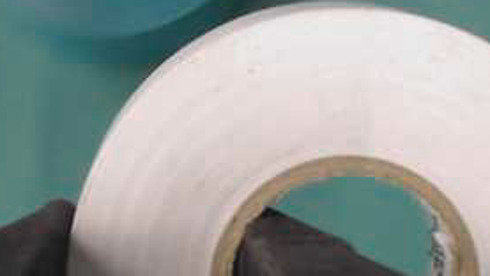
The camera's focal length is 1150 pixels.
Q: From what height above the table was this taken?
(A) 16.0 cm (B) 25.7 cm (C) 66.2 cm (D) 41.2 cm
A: (B) 25.7 cm
